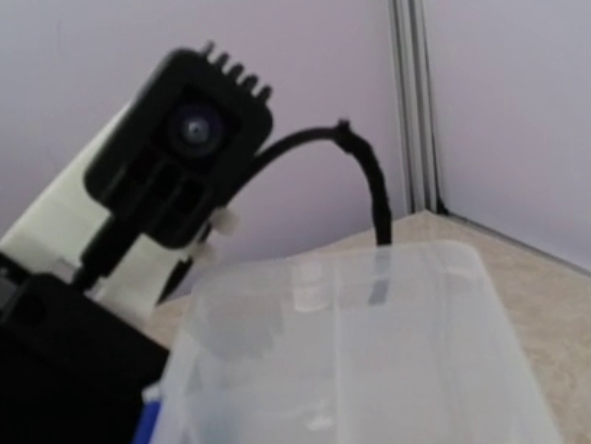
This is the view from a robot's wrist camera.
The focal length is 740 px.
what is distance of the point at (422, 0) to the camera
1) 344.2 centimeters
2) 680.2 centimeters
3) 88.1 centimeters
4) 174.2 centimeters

3

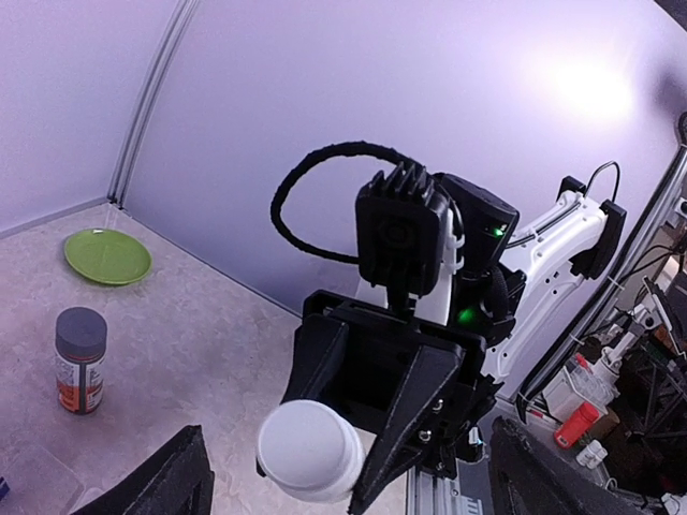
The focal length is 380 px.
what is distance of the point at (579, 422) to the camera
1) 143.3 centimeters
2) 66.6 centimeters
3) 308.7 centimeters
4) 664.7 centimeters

2

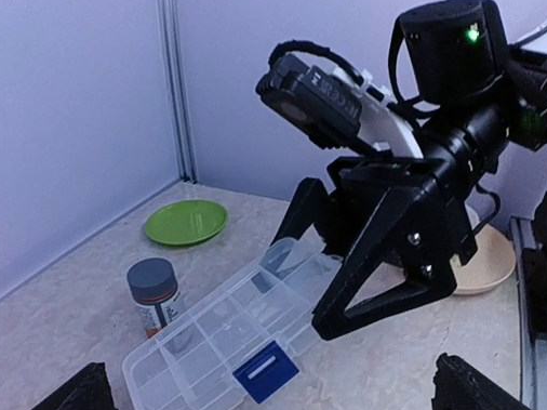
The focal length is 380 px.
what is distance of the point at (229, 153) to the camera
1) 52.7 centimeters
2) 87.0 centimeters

2

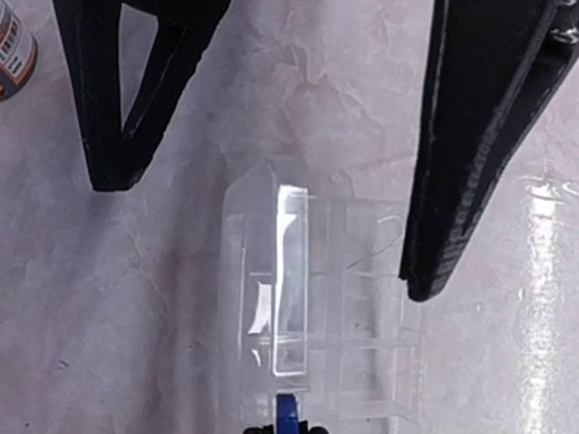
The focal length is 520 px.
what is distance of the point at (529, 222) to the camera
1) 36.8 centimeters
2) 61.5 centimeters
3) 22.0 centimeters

3

